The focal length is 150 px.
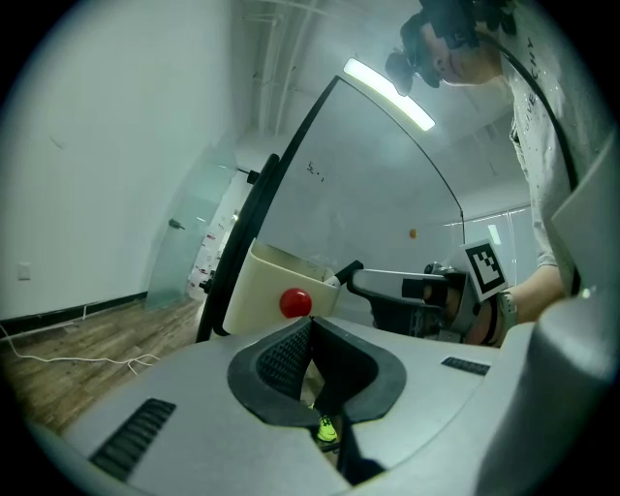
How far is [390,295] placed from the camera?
0.14m

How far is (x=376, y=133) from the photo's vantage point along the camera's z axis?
0.42 meters

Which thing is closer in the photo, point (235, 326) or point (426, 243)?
point (235, 326)

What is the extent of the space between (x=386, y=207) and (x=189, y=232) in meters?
2.23

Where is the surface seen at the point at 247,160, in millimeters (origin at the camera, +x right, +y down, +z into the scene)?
(-1140, -1562, 2300)

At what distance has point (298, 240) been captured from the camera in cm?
27.1

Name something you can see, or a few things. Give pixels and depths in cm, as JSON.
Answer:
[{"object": "marker", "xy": [349, 270], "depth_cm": 18.3}, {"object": "red round magnet", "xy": [294, 304], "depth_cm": 13.3}]

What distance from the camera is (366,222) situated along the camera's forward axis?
1.143ft

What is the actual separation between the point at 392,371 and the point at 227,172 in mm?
2844

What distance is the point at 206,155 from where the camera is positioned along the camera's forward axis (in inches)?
58.11

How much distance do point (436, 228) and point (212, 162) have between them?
2.49 metres

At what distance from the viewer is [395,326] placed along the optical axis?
0.17 metres

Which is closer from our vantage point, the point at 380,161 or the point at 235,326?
the point at 235,326

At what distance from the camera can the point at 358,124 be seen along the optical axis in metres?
0.39

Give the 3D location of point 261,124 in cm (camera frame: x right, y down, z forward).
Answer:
(-91.0, -224.5, 214.8)

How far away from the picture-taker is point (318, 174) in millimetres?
300

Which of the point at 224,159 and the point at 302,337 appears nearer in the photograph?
the point at 302,337

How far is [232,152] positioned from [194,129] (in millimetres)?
994
